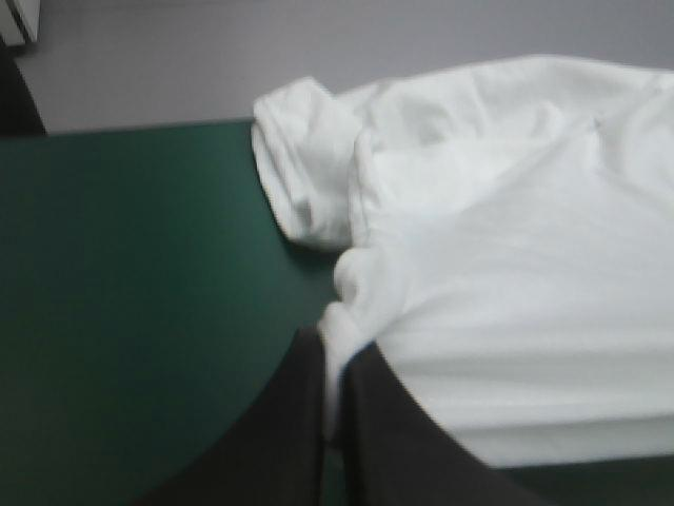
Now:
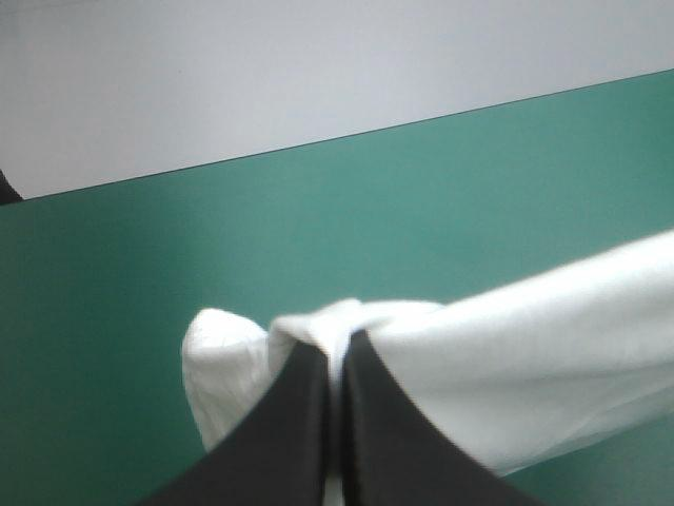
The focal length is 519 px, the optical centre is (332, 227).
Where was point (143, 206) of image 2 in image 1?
[144, 153]
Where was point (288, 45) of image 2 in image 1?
out of view
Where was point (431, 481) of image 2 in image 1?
on the gripper
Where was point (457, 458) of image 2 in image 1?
on the gripper
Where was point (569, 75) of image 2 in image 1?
out of view
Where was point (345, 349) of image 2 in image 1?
on the gripper
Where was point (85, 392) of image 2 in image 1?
out of view
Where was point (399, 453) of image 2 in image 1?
on the gripper
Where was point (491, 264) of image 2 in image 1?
out of view
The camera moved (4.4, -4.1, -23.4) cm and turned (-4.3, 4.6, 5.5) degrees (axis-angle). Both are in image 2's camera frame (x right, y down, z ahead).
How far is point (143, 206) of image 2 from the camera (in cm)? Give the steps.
Same point in image 1: (144, 153)
Lens distortion: small
Corrected for the turn = (144, 153) rotated by (4.3, -4.6, -5.5) degrees = (84, 131)
Parallax in y = 131 - 206 = -75 px
Pixels from centre = 131 - 227 = -96 px
Depth = (focal length × move down - pixels from centre × move ahead) / parallax = (519 × (-4.1) - (-96) × (-23.4)) / (-75) = (-2127.9 - 2246.4) / (-75) = -4374.3 / (-75) = 58.3 cm
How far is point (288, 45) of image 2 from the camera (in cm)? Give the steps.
Same point in image 1: out of view, so can't triangulate
Estimated depth ≈ 80.4 cm
